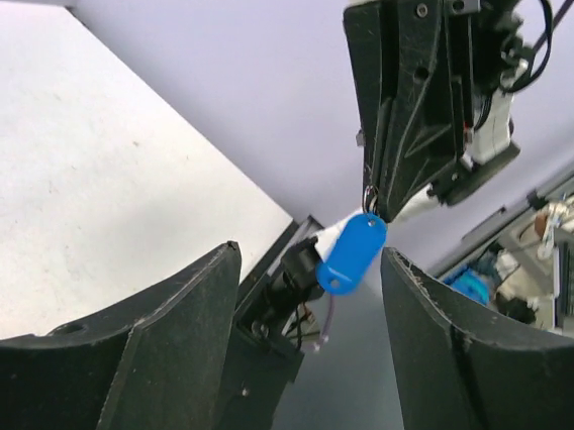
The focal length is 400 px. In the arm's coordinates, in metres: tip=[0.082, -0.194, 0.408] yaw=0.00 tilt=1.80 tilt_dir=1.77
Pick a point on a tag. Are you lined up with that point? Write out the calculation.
Tag: at (362, 238)
Going straight down, the gripper lands: below the picture
Offset right in the picture ≈ 0.038 m
Offset up in the picture ≈ 0.046 m
Picture right, in the arm's axes = (cos(yaw), sin(yaw)) = (cos(0.00), sin(0.00)) = (1.000, 0.000)
Picture up, in the arm's axes = (-sin(yaw), cos(yaw)) = (0.000, 1.000)
Move = offset right × picture right + offset up × picture up = 0.038 × (1.000, 0.000) + 0.046 × (0.000, 1.000) = (0.038, 0.046) m
New position = tip + move = (0.082, -0.194) + (0.038, 0.046) = (0.120, -0.148) m
Distance to move = √(0.038² + 0.046²) = 0.060 m
Lined up (within 0.02 m)? 0.060 ≥ 0.02, so no
